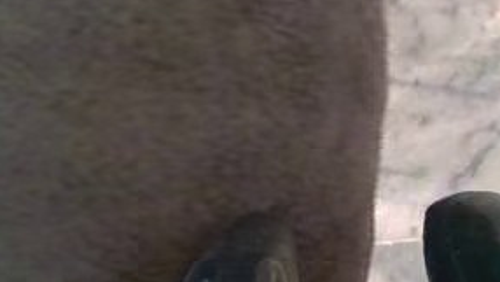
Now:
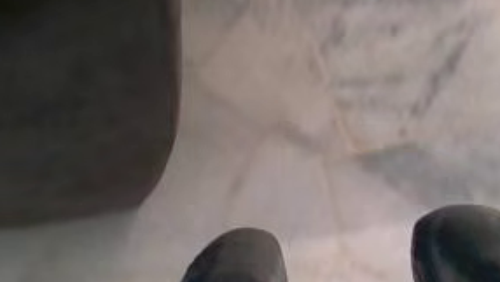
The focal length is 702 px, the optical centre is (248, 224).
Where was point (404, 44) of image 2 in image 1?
[432, 138]
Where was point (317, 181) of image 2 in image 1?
hidden
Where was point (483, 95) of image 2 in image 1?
hidden
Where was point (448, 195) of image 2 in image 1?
out of view
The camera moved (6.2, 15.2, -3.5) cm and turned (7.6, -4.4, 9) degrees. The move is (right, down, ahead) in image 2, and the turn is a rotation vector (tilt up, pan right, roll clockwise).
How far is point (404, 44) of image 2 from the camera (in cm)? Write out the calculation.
Match in image 1: (432, 138)
Lens distortion: small
Without the rotation = (432, 138) rotated by (-7.6, 4.4, -9) degrees = (480, 198)
Shift in y = 198 − 44 = 154 px
Pixels from centre = 198 − 224 = -26 px
Depth = (focal length × move down − pixels from centre × move ahead) / shift = (702 × 15.2 − (-26) × (-3.5)) / 154 = (10670.4 − 91) / 154 = 10579.4 / 154 = 68.7 cm
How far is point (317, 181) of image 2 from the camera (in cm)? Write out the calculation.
Match in image 1: hidden, so can't triangulate
Depth by eye ≈ 66.8 cm
